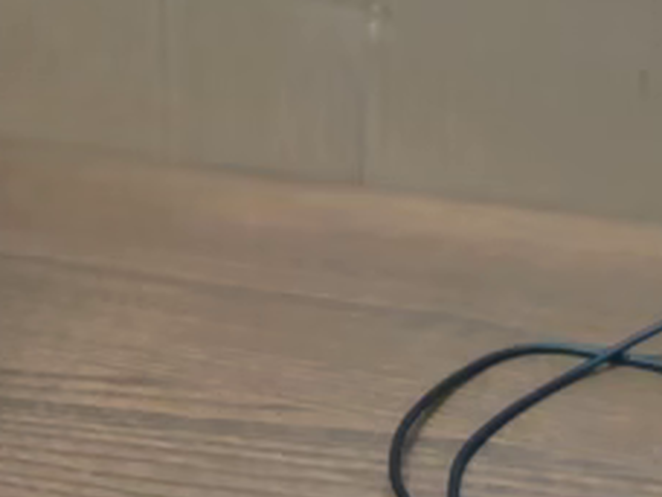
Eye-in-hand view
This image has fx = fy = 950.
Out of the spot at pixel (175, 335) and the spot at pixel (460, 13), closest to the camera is the spot at pixel (175, 335).
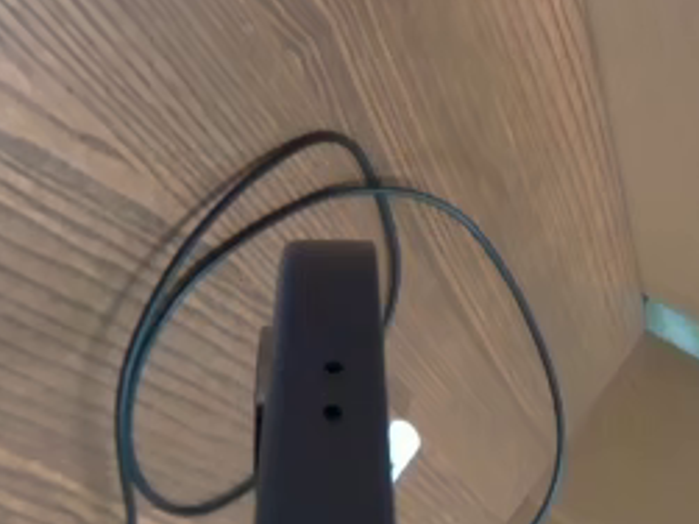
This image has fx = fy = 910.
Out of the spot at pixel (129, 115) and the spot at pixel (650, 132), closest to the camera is the spot at pixel (129, 115).
